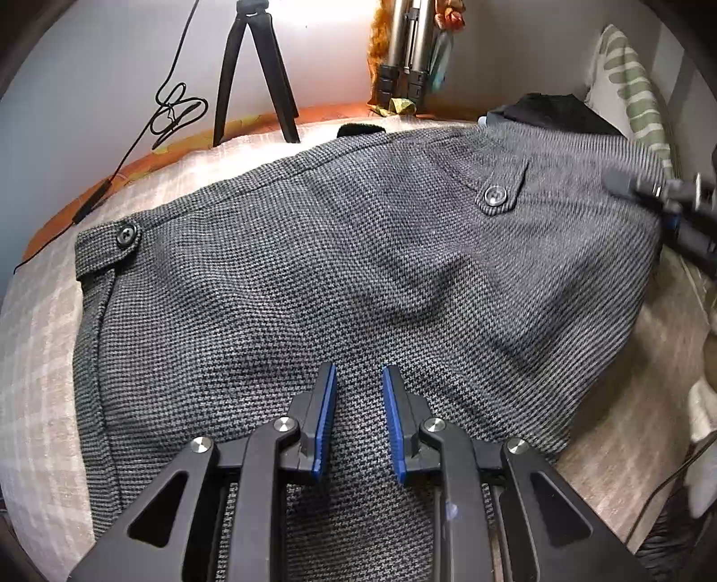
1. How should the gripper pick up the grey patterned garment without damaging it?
Pinch a fold of the fabric gently, away from the buttons, and lift it slowly so it doesn't snag.
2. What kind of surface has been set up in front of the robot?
It is a surface covered with a pale, checked cloth, with a plain light wall behind it.
3. Where along the depth axis is the spot at pixel (336, 326), counting from the camera? (Unit: centimeters) Format: JSON
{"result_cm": 12.4}
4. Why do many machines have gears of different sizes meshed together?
Meshing gears of different sizes lets a machine trade speed for turning force, or the other way round.
5. I'm checking: the spot at (340, 268) further than 8 centimetres from the camera? Format: JSON
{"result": true}
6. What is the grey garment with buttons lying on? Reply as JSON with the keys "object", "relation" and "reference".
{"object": "grey garment with buttons", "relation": "on", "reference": "pale checked cloth"}
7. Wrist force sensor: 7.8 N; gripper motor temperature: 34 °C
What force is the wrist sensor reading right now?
The wrist force sensor is reading 7.8 N.
8. Compare the depth of the spot at pixel (423, 145) and the spot at pixel (534, 367); which is closer to the camera? Format: JSON
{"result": "spot at pixel (534, 367)"}
